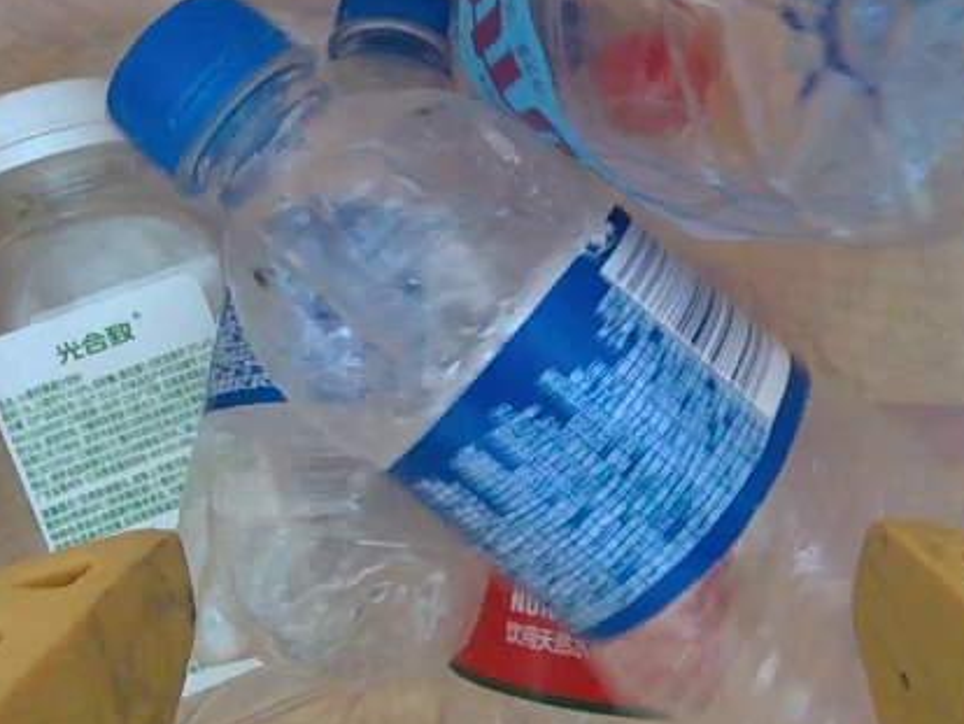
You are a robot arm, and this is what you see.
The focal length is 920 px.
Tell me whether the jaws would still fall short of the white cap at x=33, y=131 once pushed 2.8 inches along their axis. yes
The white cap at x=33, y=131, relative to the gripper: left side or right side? left
